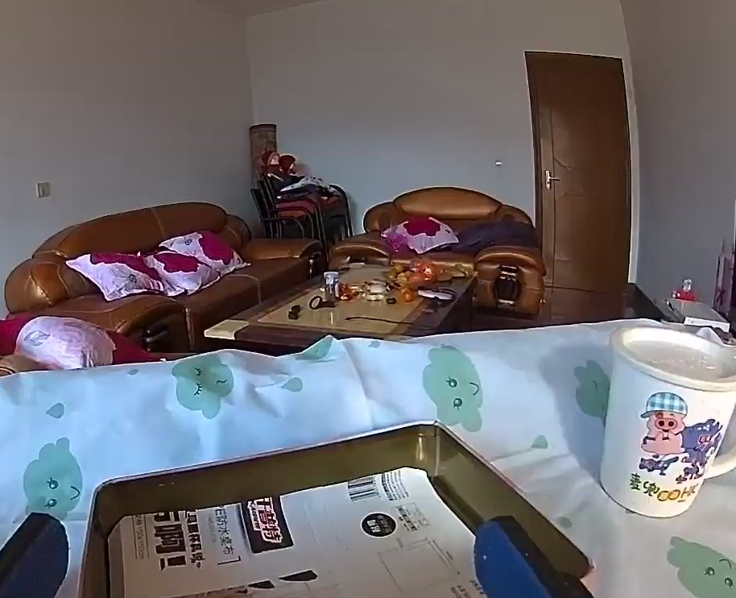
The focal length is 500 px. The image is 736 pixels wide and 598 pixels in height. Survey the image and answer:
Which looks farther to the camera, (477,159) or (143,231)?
(477,159)

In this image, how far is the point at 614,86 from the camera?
377.1 centimetres

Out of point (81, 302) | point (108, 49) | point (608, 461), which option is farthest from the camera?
point (108, 49)

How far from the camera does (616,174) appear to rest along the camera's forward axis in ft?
12.984

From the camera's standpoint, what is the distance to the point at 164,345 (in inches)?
82.42

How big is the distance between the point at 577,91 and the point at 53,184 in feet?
13.636

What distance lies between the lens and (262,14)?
4361mm

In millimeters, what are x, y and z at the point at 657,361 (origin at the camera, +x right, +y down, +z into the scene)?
(180, 30, 265)

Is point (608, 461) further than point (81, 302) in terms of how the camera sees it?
No

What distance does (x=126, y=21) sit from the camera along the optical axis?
2.943 meters

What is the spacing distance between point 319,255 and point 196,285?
4.410ft

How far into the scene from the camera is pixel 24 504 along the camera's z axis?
0.246m

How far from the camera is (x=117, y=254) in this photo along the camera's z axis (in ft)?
8.066

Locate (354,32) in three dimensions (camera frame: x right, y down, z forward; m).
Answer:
(-0.009, -2.530, 4.223)

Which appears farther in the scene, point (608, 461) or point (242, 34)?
point (242, 34)

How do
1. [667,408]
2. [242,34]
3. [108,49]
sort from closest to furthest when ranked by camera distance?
[667,408] → [108,49] → [242,34]

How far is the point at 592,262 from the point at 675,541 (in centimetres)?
439.1

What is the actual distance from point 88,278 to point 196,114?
214.0 centimetres

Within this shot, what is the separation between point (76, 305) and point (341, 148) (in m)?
3.052

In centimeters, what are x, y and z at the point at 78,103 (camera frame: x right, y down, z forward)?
(-175.5, -134.0, 261.2)

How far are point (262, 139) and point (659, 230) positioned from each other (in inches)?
144.81

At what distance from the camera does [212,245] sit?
3.135 metres

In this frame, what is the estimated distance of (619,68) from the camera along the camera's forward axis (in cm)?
371.1
